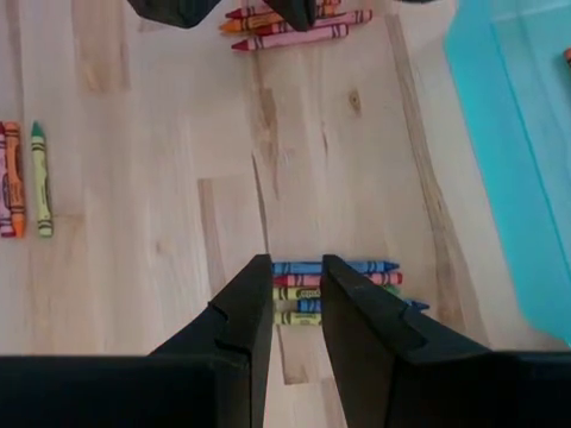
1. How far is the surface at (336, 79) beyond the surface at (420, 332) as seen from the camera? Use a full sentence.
From the camera, the surface at (336, 79) is more distant than the surface at (420, 332) by 23.4 cm.
